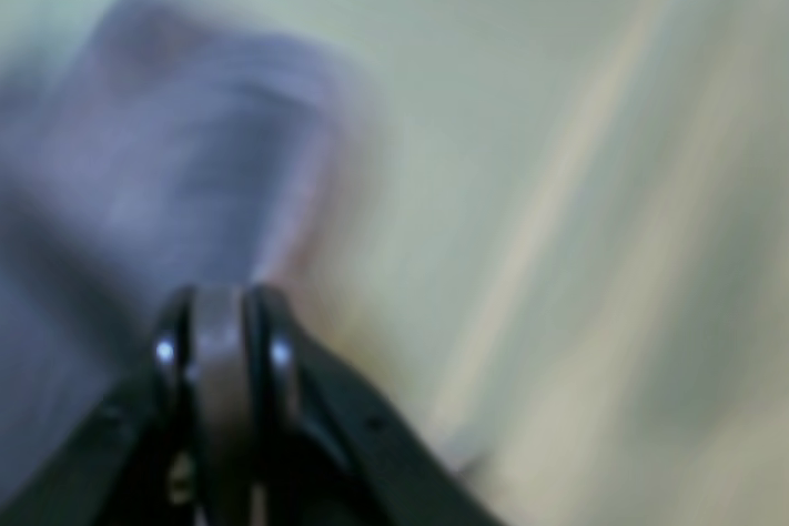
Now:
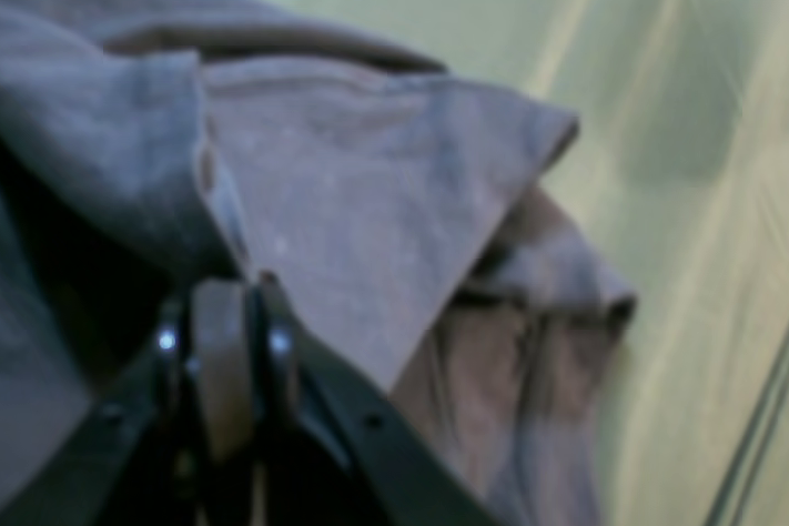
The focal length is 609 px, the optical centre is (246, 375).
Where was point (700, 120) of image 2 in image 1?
[713, 364]
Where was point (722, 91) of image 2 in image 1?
[747, 324]
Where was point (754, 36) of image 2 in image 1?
out of view
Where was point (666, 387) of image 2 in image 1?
out of view
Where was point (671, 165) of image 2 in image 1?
[668, 427]
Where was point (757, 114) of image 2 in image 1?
[788, 357]
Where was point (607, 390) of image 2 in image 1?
out of view
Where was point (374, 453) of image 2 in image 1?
on the gripper
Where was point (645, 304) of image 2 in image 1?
out of view
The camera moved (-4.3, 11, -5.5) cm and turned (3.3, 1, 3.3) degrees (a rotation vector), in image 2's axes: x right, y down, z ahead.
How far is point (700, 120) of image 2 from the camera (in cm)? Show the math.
In image 1: (713, 364)
Lens distortion: small
Without the rotation = (713, 364) rotated by (-3.3, -1, -3.3) degrees = (696, 373)
Shift in y = 373 − 120 = 253 px
Pixels from centre = 373 − 375 = -2 px
Depth = (focal length × move down − pixels from centre × move ahead) / shift = (609 × 11 − (-2) × (-5.5)) / 253 = (6699 − 11) / 253 = 6688 / 253 = 26.4 cm
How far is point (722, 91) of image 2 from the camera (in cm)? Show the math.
In image 1: (747, 324)
Lens distortion: small
Without the rotation = (747, 324) rotated by (-3.3, -1, -3.3) degrees = (725, 332)
Shift in y = 332 − 91 = 241 px
Pixels from centre = 332 − 375 = -43 px
Depth = (focal length × move down − pixels from centre × move ahead) / shift = (609 × 11 − (-43) × (-5.5)) / 241 = (6699 − 236.5) / 241 = 6462.5 / 241 = 26.8 cm
